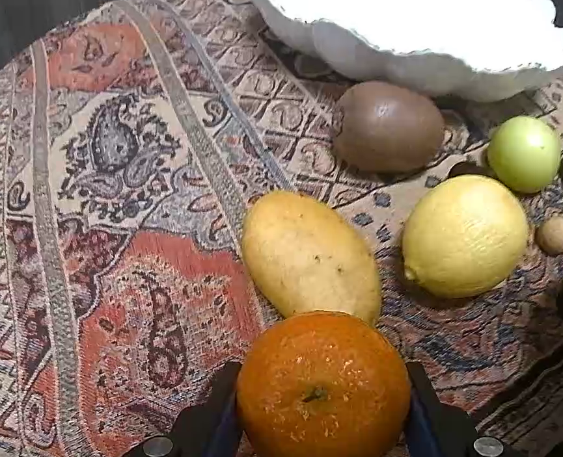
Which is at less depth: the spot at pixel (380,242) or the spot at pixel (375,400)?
the spot at pixel (375,400)
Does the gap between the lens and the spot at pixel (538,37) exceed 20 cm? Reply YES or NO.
YES
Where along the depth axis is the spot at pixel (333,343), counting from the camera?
around 9.4 cm
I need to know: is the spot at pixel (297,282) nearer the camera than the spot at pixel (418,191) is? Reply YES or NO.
YES
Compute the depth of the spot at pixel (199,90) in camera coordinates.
around 27.5 cm
